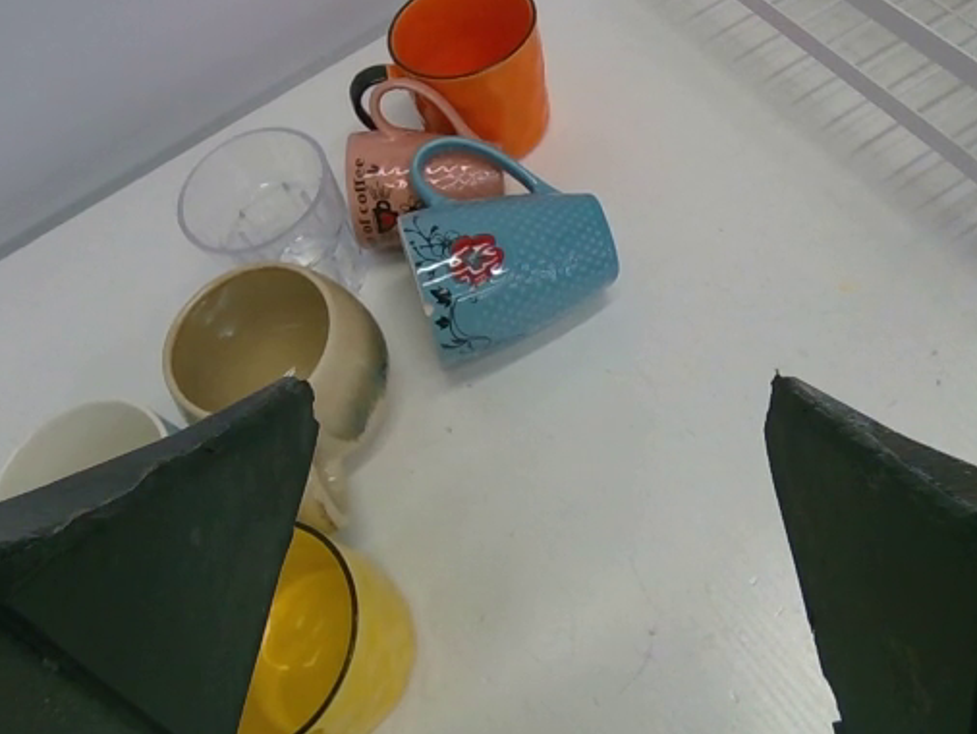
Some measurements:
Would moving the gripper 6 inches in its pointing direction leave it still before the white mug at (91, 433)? no
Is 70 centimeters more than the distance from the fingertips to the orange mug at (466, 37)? yes
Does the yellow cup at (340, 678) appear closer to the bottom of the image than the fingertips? yes
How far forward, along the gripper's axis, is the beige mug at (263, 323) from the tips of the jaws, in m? 0.162 meters
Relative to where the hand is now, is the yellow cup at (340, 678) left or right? left
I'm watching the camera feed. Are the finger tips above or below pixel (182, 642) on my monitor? above
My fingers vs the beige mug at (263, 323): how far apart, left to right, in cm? 14.8 centimeters left
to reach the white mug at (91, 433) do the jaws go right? no
